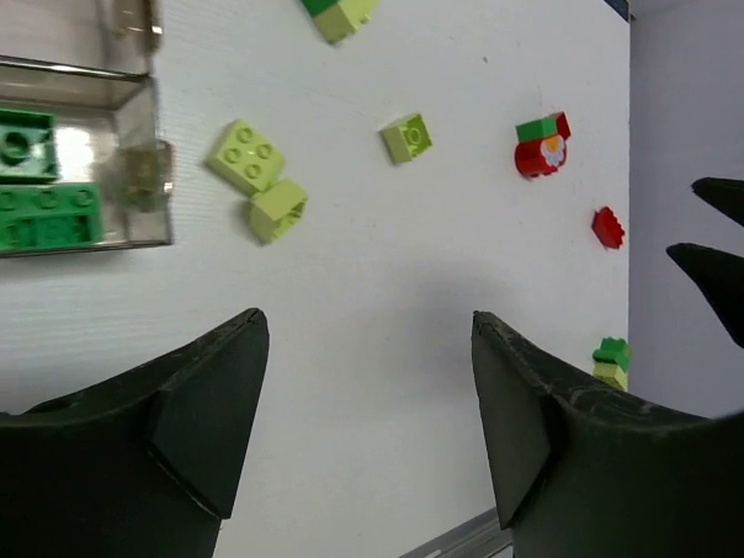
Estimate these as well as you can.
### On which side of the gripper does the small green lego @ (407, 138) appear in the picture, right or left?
right

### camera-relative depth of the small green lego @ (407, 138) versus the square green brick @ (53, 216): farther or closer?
farther

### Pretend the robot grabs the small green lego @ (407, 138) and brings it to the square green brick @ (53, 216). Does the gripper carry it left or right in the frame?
left

